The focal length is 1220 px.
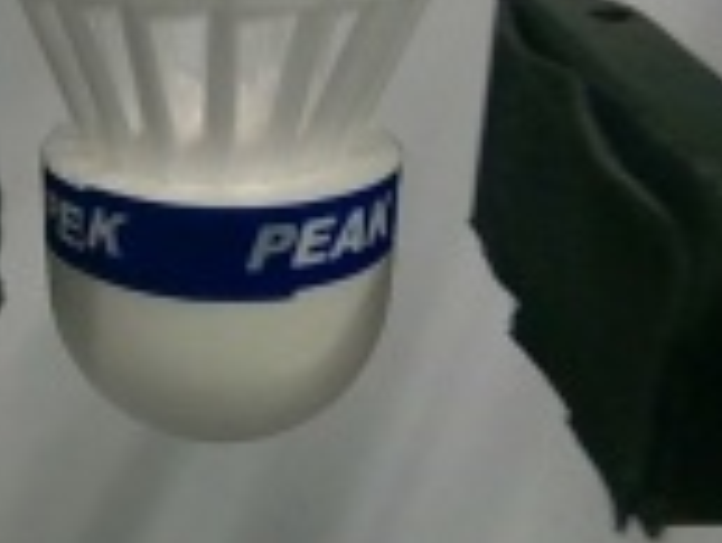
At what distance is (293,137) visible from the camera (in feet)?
0.249

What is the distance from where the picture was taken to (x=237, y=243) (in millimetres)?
76

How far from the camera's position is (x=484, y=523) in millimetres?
163

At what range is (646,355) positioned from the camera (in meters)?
0.086

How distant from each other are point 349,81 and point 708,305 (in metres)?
0.027

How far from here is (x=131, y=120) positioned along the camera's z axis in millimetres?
74

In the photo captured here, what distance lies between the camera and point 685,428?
8.7 centimetres

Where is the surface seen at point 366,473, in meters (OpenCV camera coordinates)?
(0.000, 0.025, 0.160)

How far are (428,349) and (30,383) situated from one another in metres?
0.053

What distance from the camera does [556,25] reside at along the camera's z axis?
0.101m

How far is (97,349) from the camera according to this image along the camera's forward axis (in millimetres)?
81

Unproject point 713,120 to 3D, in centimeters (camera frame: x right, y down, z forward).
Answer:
(2.4, -1.1, 8.8)

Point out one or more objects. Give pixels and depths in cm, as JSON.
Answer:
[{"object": "shuttlecock", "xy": [221, 19], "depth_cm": 6.8}]

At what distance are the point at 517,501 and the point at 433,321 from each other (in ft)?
0.082
